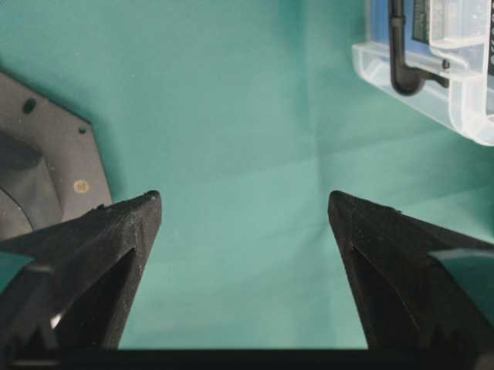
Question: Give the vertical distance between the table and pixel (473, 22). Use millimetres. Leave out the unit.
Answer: 159

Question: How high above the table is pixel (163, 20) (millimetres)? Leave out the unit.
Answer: 0

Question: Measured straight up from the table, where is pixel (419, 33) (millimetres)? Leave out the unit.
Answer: 93

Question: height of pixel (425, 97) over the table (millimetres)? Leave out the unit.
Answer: 106

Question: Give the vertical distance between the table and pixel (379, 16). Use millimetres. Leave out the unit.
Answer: 21

